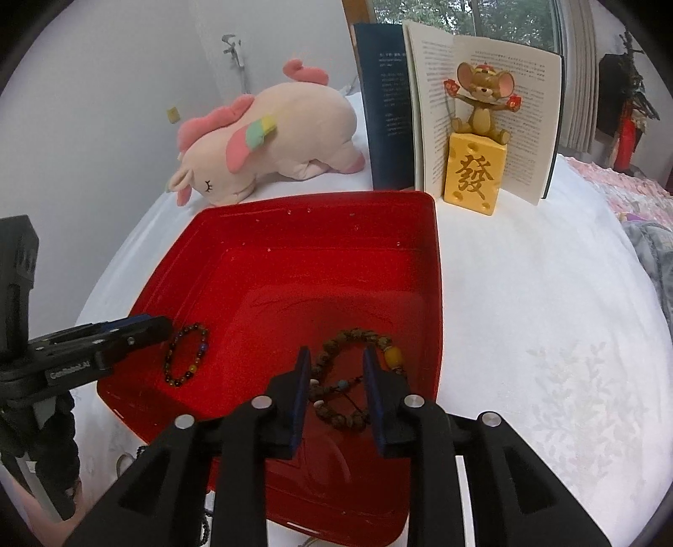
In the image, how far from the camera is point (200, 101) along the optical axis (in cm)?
116.0

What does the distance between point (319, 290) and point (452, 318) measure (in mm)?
119

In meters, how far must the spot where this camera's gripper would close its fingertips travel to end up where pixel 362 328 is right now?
0.07

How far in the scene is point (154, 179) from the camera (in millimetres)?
1016

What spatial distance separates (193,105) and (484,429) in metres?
1.83

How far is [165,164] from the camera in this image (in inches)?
41.82

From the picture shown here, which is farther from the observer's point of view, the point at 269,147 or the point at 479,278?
the point at 269,147

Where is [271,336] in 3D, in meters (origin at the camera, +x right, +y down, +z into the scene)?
(-0.056, 0.043, 0.216)

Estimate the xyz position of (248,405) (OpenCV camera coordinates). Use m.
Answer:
(-0.028, 0.039, 0.075)

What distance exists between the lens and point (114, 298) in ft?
1.07

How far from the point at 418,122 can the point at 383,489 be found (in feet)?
0.96

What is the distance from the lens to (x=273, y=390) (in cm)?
8.8

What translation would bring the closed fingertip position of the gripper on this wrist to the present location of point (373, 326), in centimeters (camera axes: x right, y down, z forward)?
(2.9, -0.5, 7.3)

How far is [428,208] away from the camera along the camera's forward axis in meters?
0.18

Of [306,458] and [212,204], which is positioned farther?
[212,204]

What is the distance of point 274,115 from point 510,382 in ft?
1.26

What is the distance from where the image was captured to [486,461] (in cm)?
5.0

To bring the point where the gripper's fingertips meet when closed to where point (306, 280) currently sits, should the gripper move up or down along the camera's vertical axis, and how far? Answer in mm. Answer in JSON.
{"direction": "up", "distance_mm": 42}

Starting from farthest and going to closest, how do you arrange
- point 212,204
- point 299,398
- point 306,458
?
point 212,204, point 306,458, point 299,398

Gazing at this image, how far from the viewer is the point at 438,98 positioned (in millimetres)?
192

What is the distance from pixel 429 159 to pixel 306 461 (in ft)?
0.94

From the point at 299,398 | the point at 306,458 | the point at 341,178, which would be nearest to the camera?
the point at 299,398

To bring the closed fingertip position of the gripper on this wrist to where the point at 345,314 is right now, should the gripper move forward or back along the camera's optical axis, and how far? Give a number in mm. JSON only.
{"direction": "forward", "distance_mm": 85}

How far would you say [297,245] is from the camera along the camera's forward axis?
272 mm

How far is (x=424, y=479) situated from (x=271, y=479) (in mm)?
144

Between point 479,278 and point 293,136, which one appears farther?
point 293,136

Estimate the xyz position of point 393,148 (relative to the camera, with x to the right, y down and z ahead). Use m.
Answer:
(0.066, -0.158, 0.260)
